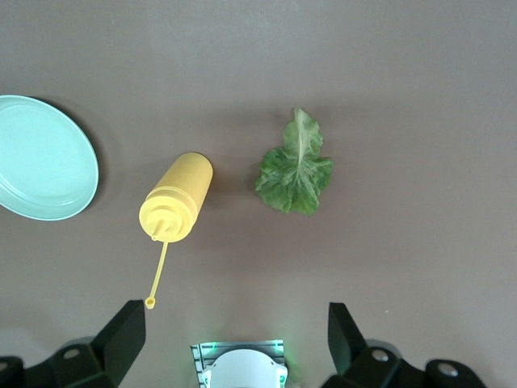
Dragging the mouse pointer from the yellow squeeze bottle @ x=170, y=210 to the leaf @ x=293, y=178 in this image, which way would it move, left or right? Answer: Right.
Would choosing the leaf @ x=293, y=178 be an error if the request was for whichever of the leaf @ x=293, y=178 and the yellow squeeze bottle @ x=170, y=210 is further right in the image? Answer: No.
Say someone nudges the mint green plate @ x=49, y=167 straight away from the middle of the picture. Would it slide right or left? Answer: Left.
